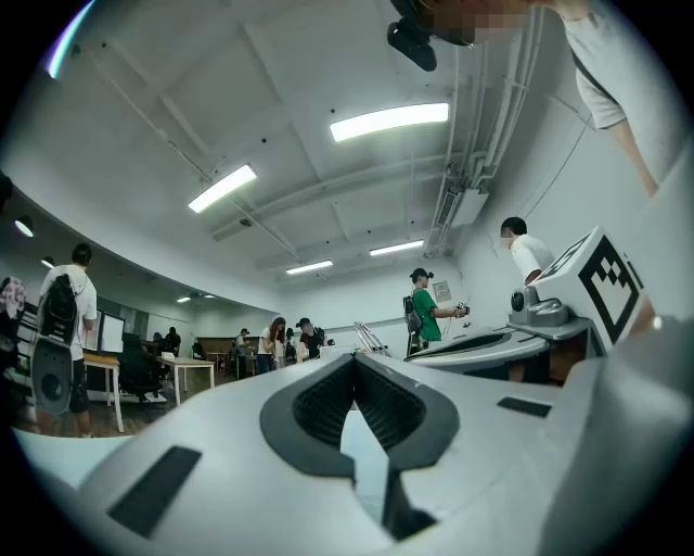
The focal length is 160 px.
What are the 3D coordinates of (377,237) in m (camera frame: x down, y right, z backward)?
(-1.021, 0.716, -4.303)

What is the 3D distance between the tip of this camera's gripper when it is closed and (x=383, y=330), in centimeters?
471.0

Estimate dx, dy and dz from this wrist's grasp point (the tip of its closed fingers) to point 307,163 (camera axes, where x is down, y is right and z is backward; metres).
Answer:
(-1.974, -0.758, -2.340)

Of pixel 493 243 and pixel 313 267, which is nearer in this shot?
pixel 493 243

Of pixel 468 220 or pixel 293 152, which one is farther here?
pixel 468 220

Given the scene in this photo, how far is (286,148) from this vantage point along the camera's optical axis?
2.16 meters

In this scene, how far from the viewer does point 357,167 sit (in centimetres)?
259.7

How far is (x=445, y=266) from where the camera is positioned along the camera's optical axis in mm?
4581

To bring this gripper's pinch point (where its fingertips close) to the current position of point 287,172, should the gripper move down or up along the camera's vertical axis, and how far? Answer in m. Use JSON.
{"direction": "up", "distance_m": 1.897}

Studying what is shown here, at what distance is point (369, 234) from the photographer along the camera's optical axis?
426.7 cm

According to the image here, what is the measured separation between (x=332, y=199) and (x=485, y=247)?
335.4cm

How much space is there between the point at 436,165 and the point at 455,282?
3248 mm

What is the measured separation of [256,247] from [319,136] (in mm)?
3324

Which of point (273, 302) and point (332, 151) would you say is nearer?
point (332, 151)

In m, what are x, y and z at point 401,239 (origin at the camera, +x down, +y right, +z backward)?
(-0.954, 1.342, -4.202)

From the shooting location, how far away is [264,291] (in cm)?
488.3

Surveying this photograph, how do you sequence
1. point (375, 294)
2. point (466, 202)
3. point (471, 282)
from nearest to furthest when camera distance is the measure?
point (466, 202), point (471, 282), point (375, 294)

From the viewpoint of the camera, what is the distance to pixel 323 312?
5.09 m

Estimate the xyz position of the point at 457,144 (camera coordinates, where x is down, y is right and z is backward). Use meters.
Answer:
(-2.234, 1.811, -2.073)

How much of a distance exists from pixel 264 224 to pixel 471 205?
4.29 meters

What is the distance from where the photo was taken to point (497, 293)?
2695 millimetres

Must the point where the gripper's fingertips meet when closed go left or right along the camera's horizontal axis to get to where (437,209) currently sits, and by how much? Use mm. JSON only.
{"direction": "right", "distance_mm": 1762}

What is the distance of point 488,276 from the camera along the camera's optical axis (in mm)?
2961

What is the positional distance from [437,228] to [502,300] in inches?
87.16

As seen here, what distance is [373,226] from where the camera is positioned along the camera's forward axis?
3993mm

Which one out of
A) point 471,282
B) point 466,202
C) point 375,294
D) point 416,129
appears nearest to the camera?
point 416,129

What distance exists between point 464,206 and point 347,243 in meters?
2.92
